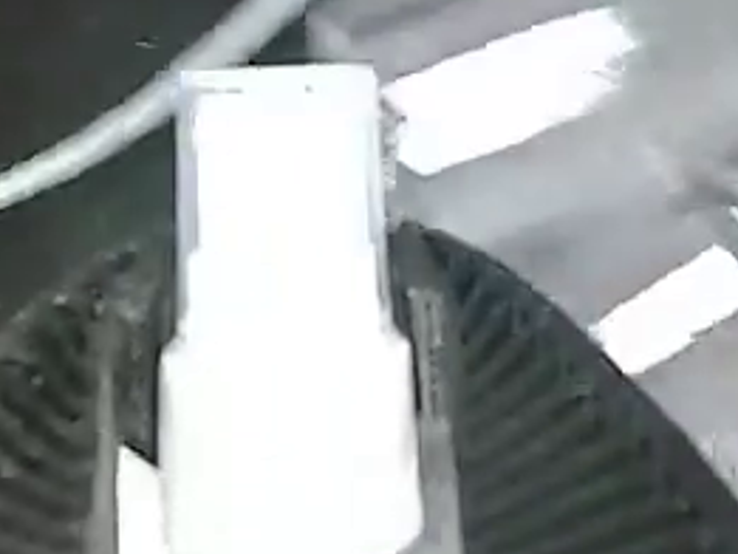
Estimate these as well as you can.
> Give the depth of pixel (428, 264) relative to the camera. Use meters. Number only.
0.134
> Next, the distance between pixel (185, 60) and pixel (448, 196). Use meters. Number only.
0.047
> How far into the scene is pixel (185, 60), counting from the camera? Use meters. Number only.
0.199
